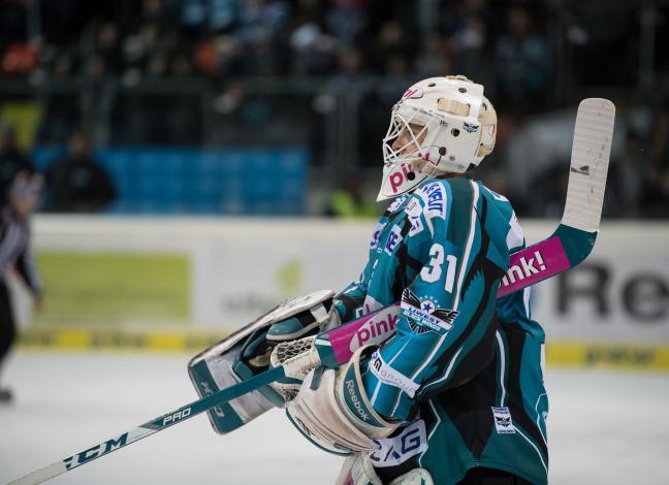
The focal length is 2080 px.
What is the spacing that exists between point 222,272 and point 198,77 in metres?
3.29

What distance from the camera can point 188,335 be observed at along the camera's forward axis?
14.3 metres

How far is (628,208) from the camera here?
1448cm

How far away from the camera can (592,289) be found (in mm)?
13398

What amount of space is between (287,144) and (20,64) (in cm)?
340

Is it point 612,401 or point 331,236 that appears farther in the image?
point 331,236

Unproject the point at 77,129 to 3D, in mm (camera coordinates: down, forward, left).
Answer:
(-904, 16672, 2052)

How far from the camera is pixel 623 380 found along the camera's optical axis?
12516 millimetres

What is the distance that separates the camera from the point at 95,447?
15.7 feet

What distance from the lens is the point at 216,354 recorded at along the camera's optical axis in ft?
15.9

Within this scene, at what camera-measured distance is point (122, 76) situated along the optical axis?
58.0 feet

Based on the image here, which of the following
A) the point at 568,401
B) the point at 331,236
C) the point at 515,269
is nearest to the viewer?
the point at 515,269

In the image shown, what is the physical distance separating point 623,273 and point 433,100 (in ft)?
29.9

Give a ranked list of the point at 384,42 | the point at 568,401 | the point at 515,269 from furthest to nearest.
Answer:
1. the point at 384,42
2. the point at 568,401
3. the point at 515,269

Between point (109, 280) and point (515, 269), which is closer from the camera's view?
point (515, 269)

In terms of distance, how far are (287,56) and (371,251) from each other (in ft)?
44.2

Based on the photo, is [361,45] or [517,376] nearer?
[517,376]

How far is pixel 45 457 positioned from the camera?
8867mm

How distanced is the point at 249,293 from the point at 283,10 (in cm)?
601

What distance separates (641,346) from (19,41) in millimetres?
8829

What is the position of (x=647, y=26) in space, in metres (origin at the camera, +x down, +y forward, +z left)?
(-1.71, 16.52, -2.48)

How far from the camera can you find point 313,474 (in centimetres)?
840

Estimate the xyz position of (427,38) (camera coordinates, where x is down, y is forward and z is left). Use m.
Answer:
(-1.74, 17.78, -0.80)
